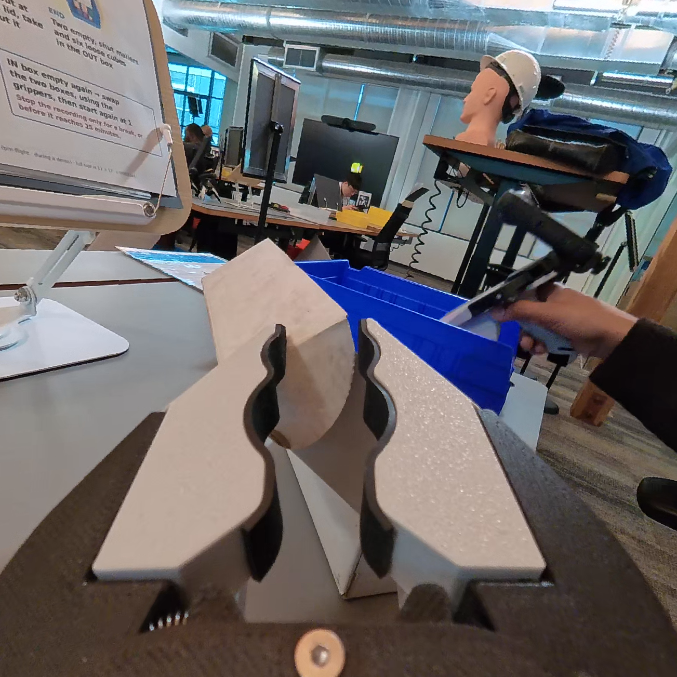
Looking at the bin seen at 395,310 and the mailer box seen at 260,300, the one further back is the bin.
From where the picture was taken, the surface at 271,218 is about 284 cm away.
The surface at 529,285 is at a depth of 46 cm.
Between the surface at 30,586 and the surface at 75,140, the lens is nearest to the surface at 30,586.
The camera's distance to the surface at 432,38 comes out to 509 cm.
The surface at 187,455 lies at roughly 8 cm from the camera.
